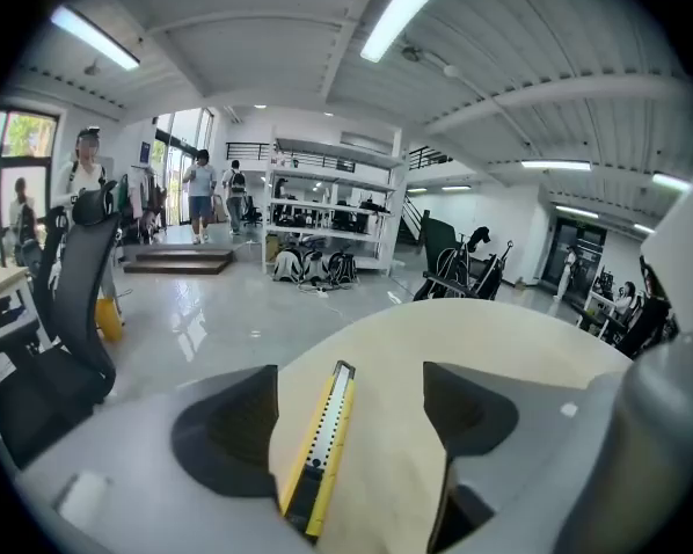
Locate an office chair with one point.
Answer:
(82, 296)

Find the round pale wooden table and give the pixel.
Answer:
[482,332]

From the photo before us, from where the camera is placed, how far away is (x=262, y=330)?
1.252 metres

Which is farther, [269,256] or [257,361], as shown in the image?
[269,256]

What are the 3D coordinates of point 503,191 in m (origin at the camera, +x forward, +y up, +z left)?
(3.472, 2.339, -4.213)

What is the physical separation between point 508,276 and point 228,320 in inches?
225.76

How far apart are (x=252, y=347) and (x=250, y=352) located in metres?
0.052

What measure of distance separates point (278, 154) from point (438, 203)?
542.9 cm

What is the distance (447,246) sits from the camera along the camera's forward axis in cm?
109.5

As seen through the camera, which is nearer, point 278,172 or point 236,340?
point 236,340

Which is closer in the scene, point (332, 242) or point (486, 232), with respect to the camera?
point (332, 242)

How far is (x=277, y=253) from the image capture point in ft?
7.253

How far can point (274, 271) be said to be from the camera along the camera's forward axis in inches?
81.38

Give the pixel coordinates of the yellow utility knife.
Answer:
[319,447]

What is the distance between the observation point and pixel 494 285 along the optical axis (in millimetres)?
809

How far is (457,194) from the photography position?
15.518ft

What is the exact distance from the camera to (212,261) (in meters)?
2.211

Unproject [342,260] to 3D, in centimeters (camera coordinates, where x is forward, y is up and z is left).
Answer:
(220.3, 21.3, 5.2)

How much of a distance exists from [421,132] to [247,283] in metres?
3.745

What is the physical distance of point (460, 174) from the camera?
3.816m
